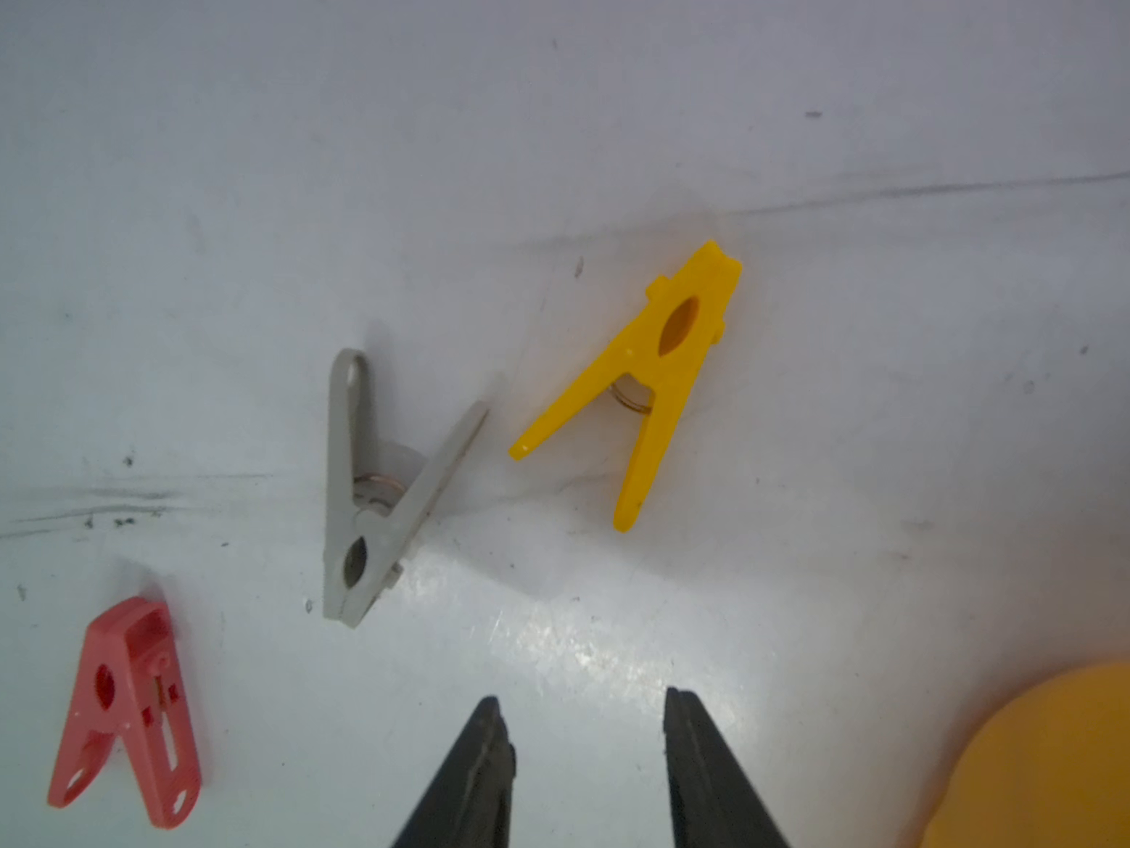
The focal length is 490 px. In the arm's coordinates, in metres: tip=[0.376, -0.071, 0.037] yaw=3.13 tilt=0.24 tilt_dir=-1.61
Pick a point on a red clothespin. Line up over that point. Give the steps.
Red clothespin: pixel (125, 709)
Where the gripper would land: (568, 630)
Gap right in the image: about -0.103 m
Gap up in the image: about -0.013 m
Image right, in the arm's axes = (cos(yaw), sin(yaw)) = (cos(3.13), sin(3.13)) = (-1.000, 0.012)
Image up, in the arm's axes = (-sin(yaw), cos(yaw)) = (-0.012, -1.000)
Move = gap right * image right + gap up * image up = -0.103 * (-1.000, 0.012) + (-0.013) * (-0.012, -1.000) = (0.103, 0.012) m
Goal = tip + move = (0.376, -0.071) + (0.103, 0.012) = (0.479, -0.059) m
Length of the move = sqrt(0.103^2 + 0.012^2) = 0.104 m
Lined up already (within 0.02 m)? 0.104 >= 0.02, so no
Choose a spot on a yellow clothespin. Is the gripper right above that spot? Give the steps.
Yellow clothespin: pixel (655, 379)
Where the gripper would land: (568, 630)
Gap right in the image: about 0.017 m
Gap up in the image: about 0.059 m
Image right, in the arm's axes = (cos(yaw), sin(yaw)) = (cos(3.13), sin(3.13)) = (-1.000, 0.012)
Image up, in the arm's axes = (-sin(yaw), cos(yaw)) = (-0.012, -1.000)
Move = gap right * image right + gap up * image up = 0.017 * (-1.000, 0.012) + 0.059 * (-0.012, -1.000) = (-0.018, -0.059) m
Goal = tip + move = (0.376, -0.071) + (-0.018, -0.059) = (0.358, -0.130) m
Length of the move = sqrt((-0.018)^2 + (-0.059)^2) = 0.062 m
Lined up (within 0.02 m)? 0.062 >= 0.02, so no
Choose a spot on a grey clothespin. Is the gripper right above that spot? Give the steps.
Grey clothespin: pixel (376, 491)
Where the gripper would land: (568, 630)
Gap right in the image: about -0.043 m
Gap up in the image: about 0.034 m
Image right, in the arm's axes = (cos(yaw), sin(yaw)) = (cos(3.13), sin(3.13)) = (-1.000, 0.012)
Image up, in the arm's axes = (-sin(yaw), cos(yaw)) = (-0.012, -1.000)
Move = gap right * image right + gap up * image up = -0.043 * (-1.000, 0.012) + 0.034 * (-0.012, -1.000) = (0.043, -0.035) m
Goal = tip + move = (0.376, -0.071) + (0.043, -0.035) = (0.419, -0.106) m
Length of the move = sqrt(0.043^2 + (-0.035)^2) = 0.055 m
Lined up (within 0.02 m)? 0.055 >= 0.02, so no
